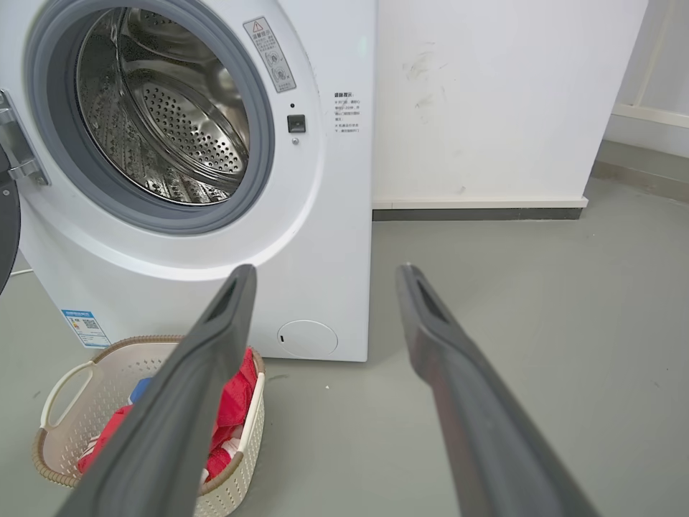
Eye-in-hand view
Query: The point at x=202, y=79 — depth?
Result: Looking through the camera, the point at x=202, y=79 is about 75.8 cm away.
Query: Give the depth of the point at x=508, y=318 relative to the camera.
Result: Along the camera's viewing axis, the point at x=508, y=318 is 82.5 cm out.
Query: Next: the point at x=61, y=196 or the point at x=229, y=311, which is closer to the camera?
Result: Comparing the point at x=61, y=196 with the point at x=229, y=311, the nearer to the camera is the point at x=229, y=311.
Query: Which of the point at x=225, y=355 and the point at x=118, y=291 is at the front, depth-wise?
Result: Of the point at x=118, y=291 and the point at x=225, y=355, the one nearer the lens is the point at x=225, y=355.
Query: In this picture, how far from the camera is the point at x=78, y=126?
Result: From where the picture was taken, the point at x=78, y=126 is about 50.8 cm away.
